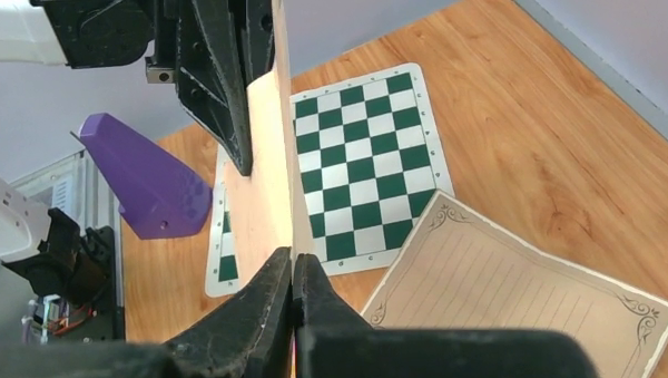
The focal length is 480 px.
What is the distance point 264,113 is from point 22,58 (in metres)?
0.229

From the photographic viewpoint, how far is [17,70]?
2.349 feet

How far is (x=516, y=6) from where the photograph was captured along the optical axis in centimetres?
76.8

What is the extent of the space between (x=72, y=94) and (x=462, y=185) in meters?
0.635

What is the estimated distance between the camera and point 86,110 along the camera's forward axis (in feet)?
2.635

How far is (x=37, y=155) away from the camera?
835 mm

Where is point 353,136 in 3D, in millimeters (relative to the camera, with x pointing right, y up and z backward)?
(28, 76, -702)

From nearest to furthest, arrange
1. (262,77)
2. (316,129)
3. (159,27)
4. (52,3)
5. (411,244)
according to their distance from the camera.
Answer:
(262,77)
(159,27)
(52,3)
(411,244)
(316,129)

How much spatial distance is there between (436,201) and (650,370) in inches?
9.68

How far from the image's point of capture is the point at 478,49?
73.6 centimetres

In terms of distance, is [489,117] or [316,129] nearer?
[489,117]

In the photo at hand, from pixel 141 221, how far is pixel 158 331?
0.156 m

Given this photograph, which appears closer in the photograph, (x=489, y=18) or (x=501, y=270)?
(x=501, y=270)

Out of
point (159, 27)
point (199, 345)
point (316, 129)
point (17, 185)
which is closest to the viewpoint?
point (199, 345)

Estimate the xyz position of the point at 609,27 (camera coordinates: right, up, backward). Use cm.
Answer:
(35.9, 21.0, -64.0)

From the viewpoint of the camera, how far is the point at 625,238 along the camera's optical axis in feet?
1.690

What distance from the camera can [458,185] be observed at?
1.992 feet

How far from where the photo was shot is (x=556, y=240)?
0.533 m

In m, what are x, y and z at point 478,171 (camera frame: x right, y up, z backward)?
(0.182, 0.022, -0.612)

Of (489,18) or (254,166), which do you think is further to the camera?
(489,18)

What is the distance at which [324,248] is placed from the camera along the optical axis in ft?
1.989

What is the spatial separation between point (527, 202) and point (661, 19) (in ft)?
0.816

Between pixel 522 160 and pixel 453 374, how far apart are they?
2.022 ft
